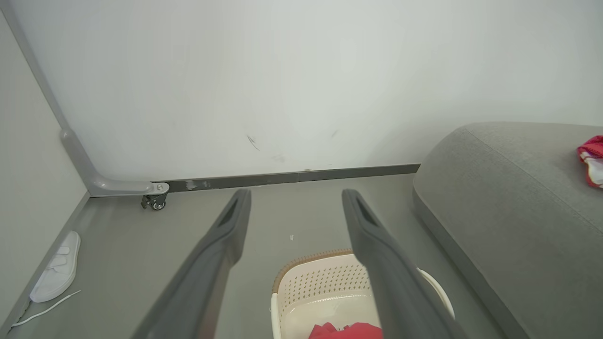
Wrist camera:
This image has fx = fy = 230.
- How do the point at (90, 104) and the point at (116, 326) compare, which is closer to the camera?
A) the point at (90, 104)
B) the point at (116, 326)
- B
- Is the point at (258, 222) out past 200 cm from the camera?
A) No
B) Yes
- A
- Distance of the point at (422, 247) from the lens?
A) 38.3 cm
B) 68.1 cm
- B
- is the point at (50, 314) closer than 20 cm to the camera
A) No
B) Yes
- A
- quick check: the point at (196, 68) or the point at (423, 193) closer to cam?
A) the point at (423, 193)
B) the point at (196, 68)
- B
